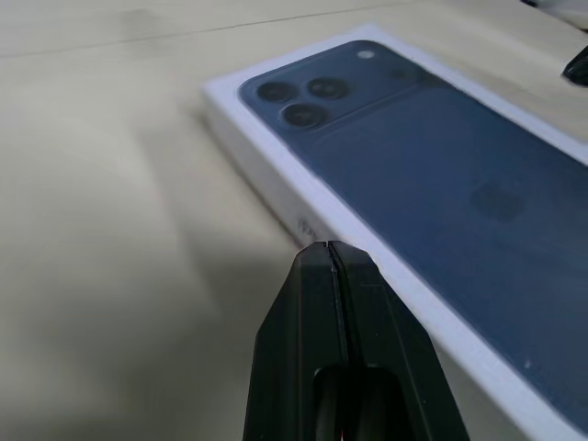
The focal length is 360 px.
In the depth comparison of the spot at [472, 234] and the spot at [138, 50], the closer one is the spot at [472, 234].
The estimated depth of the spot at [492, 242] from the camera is 10.0 cm.
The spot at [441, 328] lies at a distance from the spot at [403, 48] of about 13.2 cm.
